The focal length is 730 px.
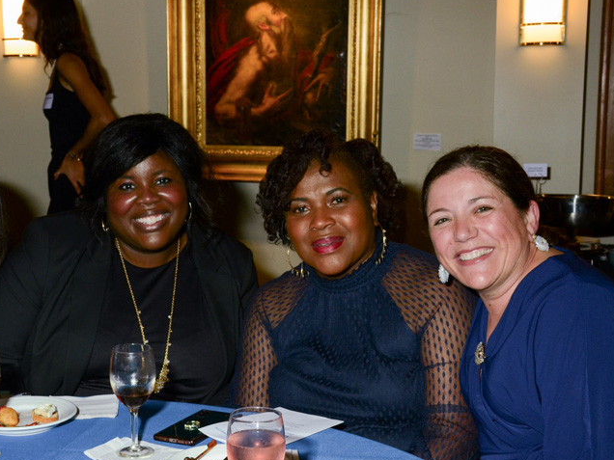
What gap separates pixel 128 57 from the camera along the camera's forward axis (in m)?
5.71

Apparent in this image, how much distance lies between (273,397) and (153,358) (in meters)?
0.68

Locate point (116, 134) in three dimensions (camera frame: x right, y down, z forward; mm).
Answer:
(-616, -309, 2330)

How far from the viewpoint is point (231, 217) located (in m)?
5.92

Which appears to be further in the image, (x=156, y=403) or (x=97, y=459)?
(x=156, y=403)

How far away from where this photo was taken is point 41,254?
2.26 metres

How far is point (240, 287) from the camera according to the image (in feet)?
8.09

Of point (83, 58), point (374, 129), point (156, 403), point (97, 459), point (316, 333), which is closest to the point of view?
point (97, 459)

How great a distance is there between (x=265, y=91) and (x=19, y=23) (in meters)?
1.91

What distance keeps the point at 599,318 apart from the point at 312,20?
14.5 feet

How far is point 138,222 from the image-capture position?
2338mm

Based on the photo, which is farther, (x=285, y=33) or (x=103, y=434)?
(x=285, y=33)

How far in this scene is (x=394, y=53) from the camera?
18.2ft

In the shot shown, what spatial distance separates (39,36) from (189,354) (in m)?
2.72

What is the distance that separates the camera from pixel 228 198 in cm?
585

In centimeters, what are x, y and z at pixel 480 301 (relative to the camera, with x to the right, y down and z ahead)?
(43, 18, 186)

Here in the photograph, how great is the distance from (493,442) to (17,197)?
4381mm

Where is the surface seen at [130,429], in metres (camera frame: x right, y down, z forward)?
(-0.38, 0.43, 1.53)

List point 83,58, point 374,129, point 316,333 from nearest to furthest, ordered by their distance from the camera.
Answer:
point 316,333
point 83,58
point 374,129

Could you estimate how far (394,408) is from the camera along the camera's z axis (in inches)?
77.6

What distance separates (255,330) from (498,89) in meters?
3.71

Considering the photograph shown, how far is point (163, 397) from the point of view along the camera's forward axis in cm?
227

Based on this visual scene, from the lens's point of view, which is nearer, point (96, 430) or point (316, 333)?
point (96, 430)
